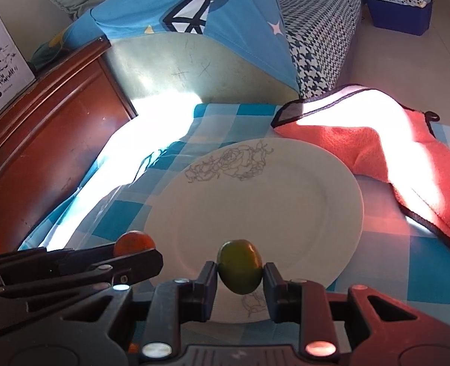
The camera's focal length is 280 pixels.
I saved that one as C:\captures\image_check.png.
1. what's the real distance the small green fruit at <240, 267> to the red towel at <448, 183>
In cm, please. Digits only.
17.2
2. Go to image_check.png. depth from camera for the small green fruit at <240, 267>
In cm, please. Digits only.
13.4
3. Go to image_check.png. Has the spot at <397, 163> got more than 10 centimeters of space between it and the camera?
yes
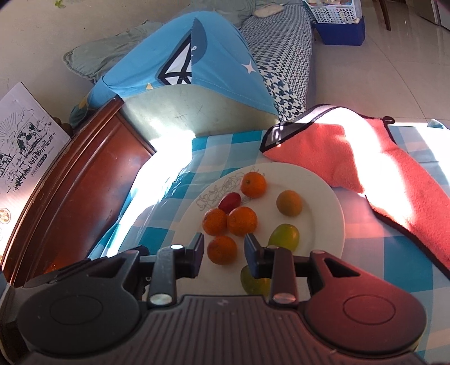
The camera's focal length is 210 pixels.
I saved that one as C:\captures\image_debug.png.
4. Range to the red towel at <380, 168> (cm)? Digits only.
16.3
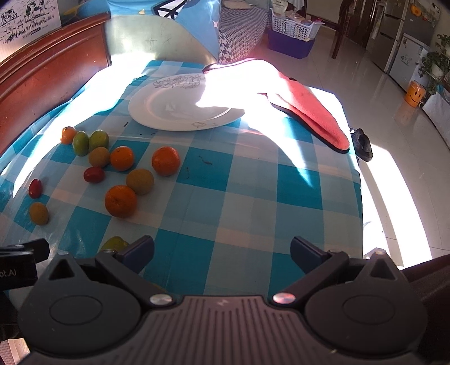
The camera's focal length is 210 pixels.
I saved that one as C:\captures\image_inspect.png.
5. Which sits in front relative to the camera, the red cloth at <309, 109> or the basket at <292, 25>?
red cloth
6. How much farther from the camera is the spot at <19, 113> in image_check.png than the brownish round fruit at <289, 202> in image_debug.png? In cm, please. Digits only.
10.1
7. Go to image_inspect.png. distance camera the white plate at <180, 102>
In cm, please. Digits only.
32.5
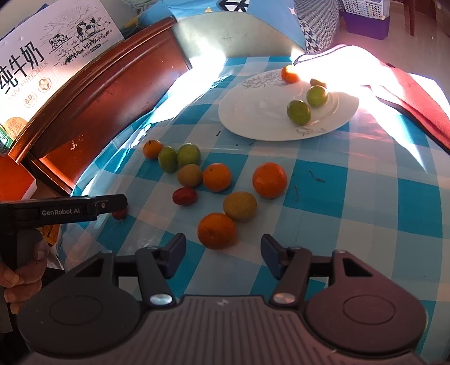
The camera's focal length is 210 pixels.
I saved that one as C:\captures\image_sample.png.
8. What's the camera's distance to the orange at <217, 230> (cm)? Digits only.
16.8
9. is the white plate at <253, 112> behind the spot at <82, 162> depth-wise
no
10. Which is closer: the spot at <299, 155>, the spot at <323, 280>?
spot at <323, 280>
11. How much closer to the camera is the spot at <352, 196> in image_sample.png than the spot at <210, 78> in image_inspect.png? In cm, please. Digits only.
20.9
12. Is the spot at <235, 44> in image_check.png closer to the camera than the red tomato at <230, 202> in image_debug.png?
no
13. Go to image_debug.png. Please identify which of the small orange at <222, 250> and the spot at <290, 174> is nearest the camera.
small orange at <222, 250>
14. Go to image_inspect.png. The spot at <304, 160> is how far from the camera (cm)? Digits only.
26.1
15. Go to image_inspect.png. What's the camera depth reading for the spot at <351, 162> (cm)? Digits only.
26.9
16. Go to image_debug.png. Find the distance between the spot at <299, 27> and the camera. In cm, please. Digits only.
76.3
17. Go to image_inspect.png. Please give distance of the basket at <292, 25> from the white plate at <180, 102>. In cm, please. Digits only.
162.2
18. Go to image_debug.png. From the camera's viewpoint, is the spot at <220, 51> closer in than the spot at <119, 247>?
yes
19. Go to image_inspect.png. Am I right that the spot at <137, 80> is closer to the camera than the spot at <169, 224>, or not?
no
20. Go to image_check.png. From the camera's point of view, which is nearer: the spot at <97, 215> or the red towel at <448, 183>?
red towel at <448, 183>
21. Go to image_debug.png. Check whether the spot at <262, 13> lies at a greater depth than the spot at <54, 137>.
yes
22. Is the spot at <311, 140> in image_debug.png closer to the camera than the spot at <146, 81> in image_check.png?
yes
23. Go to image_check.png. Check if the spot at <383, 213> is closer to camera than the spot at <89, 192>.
yes
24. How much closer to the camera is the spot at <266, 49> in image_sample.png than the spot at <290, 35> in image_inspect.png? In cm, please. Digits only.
93.4
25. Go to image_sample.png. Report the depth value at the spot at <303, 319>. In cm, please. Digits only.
4.6
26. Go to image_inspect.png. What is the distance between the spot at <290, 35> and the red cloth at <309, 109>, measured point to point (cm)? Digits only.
161.2
